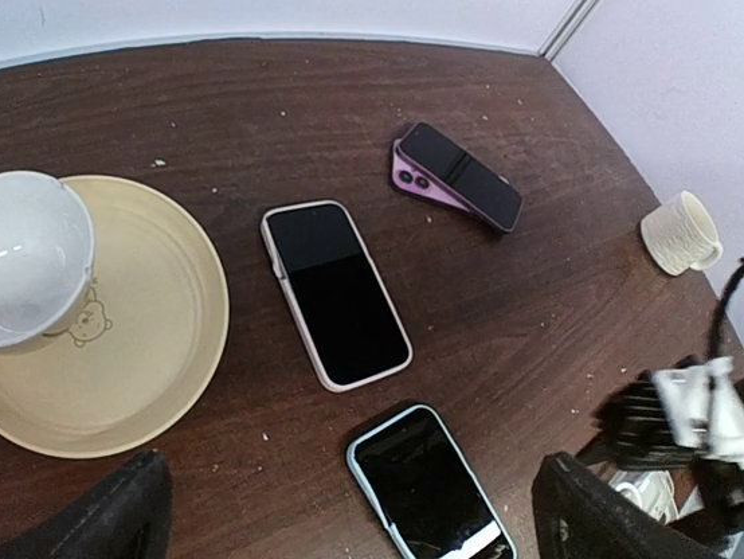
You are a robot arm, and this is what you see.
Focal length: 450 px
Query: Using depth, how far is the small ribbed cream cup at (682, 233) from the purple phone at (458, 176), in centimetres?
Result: 35.0 cm
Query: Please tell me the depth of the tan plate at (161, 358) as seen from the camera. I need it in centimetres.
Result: 27.5 cm
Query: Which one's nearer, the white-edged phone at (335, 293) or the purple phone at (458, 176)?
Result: The white-edged phone
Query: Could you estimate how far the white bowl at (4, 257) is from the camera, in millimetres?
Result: 241 mm
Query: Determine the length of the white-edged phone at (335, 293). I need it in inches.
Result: 6.0 in
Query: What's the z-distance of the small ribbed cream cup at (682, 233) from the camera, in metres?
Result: 0.502 m
